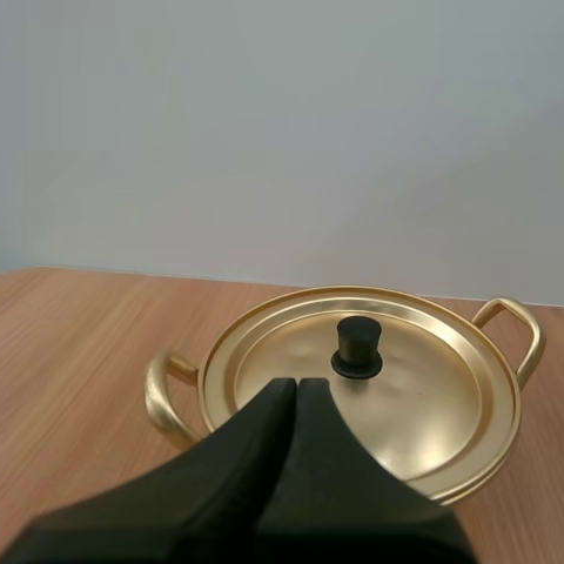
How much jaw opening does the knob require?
It's about 0.7 inches across.

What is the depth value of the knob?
I'd estimate 8.3 inches.

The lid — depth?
Maybe 8.2 inches.

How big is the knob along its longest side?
I'd say 1.2 inches.

